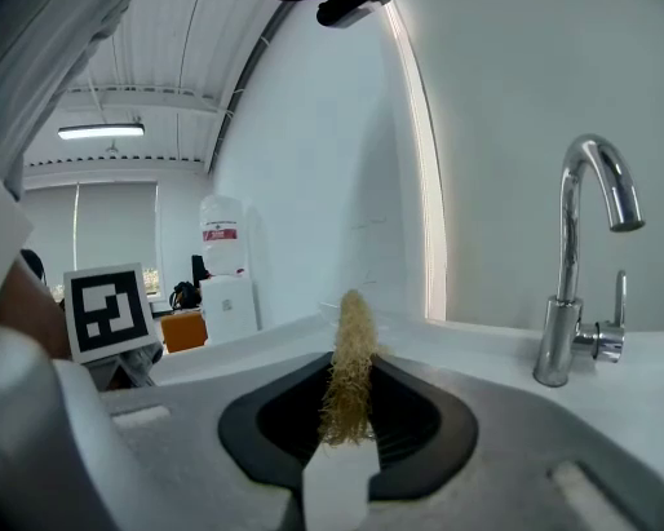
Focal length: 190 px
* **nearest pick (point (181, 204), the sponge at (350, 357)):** The sponge at (350, 357).
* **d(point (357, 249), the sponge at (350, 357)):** 15.0 inches.
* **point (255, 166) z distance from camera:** 42.0 inches.
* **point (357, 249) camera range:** 18.1 inches.
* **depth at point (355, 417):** 3.3 inches.
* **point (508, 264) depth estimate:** 12.0 inches.
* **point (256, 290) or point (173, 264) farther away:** Point (173, 264).
